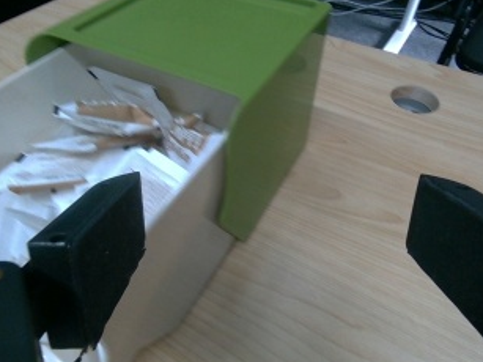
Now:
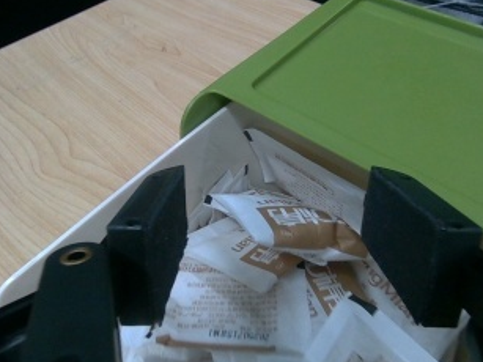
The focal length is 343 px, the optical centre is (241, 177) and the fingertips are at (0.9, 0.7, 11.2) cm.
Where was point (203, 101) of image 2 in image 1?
[40, 42]
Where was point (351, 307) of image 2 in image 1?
[136, 151]
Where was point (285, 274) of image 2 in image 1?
[108, 148]
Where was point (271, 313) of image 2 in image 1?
[89, 165]
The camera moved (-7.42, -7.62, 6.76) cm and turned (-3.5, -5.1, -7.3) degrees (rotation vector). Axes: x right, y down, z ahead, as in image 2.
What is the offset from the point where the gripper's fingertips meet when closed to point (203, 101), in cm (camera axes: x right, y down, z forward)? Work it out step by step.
Same point in image 1: (40, 42)
Lens distortion: small
With the camera's turn undone = (40, 42) rotated by (3.5, 5.1, 7.3) degrees = (94, 1)
Shift in x = 94 - 203 = -109 px
Pixels from centre = 94 - 241 = -147 px
Depth = (focal length * move right - pixels from centre * move ahead) / shift = (343 * (-7.42) - (-147) * 6.76) / (-109) = (-2545.06 - (-993.72)) / (-109) = -1551.34 / (-109) = 14.2 cm
Right of the camera = (x - centre x) * depth / focal length = (203 - 241) * 14.2 / 343 = -1.6 cm
Down from the camera = (y - centre y) * depth / focal length = (101 - 177) * 14.2 / 343 = -3.1 cm
Offset = (right, down, depth) - fingertips = (-1.6, -3.1, 14.2) - (0.9, 0.7, 11.2) = (-2.5, -3.8, 3.0) cm
Would the fingertips close on that exact spot? no
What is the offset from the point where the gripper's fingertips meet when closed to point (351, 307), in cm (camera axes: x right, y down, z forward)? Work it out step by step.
Same point in image 1: (136, 151)
Lens distortion: small
With the camera's turn undone = (136, 151) rotated by (3.5, 5.1, 7.3) degrees = (173, 120)
Shift in y = 120 - 307 = -187 px
Pixels from centre = 120 - 177 = -57 px
Depth = (focal length * move down - pixels from centre * move ahead) / shift = (343 * (-7.62) - (-57) * 6.76) / (-187) = (-2613.66 - (-385.32)) / (-187) = -2228.34 / (-187) = 11.9 cm
Right of the camera = (x - centre x) * depth / focal length = (351 - 241) * 11.9 / 343 = 3.8 cm
Down from the camera = (y - centre y) * depth / focal length = (307 - 177) * 11.9 / 343 = 4.5 cm
Offset = (right, down, depth) - fingertips = (3.8, 4.5, 11.9) - (0.9, 0.7, 11.2) = (2.9, 3.8, 0.7) cm
Would the fingertips close on that exact spot? no
